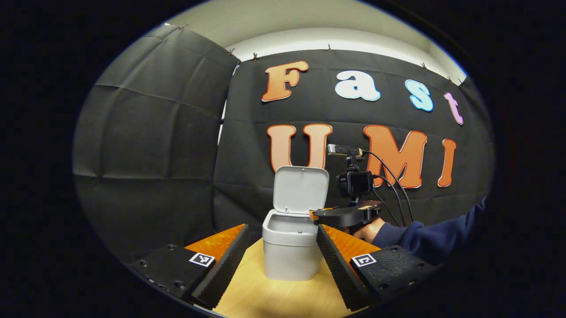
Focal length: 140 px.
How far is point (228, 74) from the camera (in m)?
0.808
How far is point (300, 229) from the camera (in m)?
0.543
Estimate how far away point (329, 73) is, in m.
0.676
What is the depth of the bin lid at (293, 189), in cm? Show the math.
Physical size: about 21.6 cm
Opposite edges: (273, 188), (327, 192)
Size in the image = sqrt((327 - 273)^2 + (192 - 188)^2) = 54 px
Depth = focal length * physical size / size in the image = 140 * 21.6 / 54 = 56.0 cm
